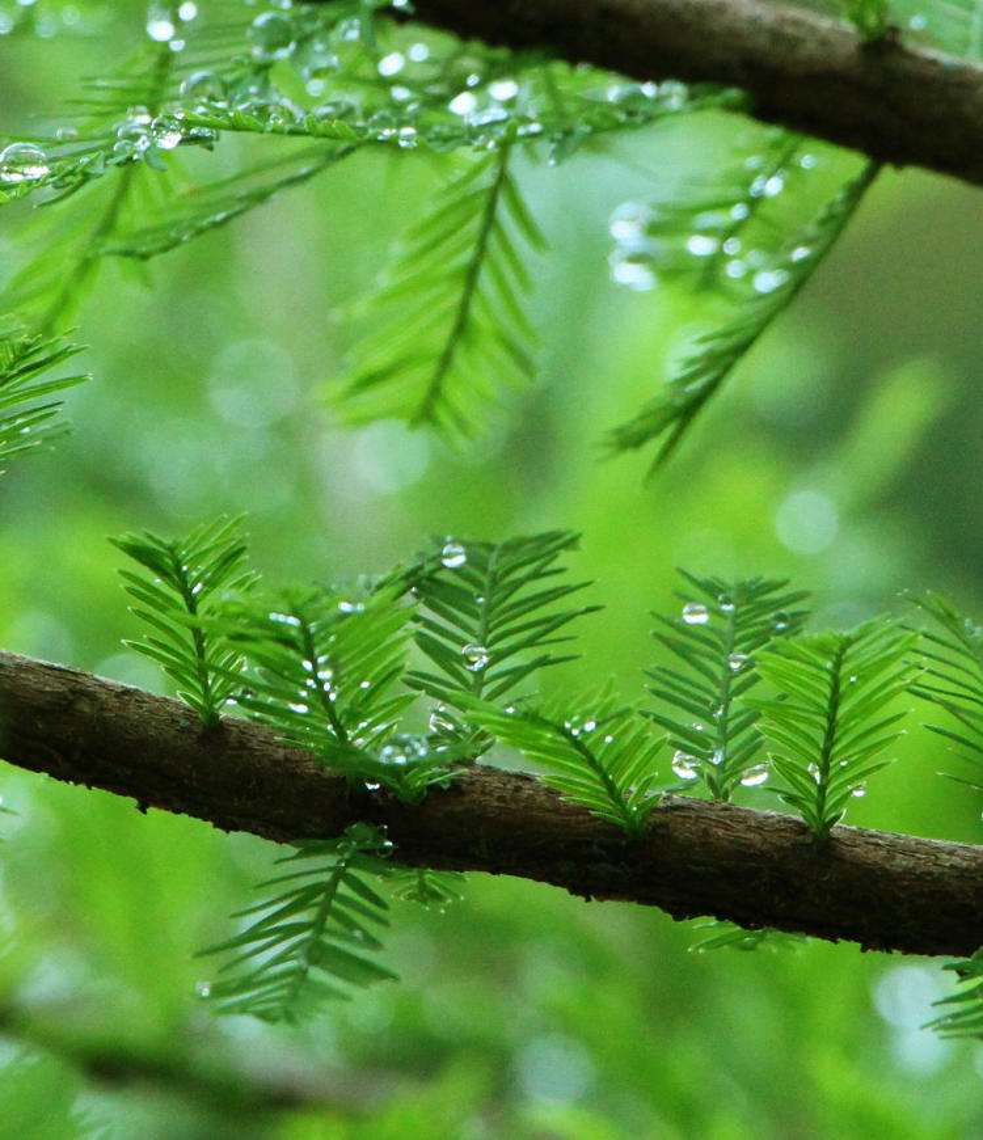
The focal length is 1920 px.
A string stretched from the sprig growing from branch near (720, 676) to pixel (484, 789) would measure 58 mm.
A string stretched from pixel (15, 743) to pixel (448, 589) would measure 87 mm.
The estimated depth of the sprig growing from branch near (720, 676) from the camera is 363 mm.
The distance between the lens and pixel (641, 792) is 325 mm.
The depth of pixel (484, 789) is 330 mm.
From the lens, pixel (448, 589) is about 365 mm away.
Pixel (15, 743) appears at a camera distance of 324 mm.
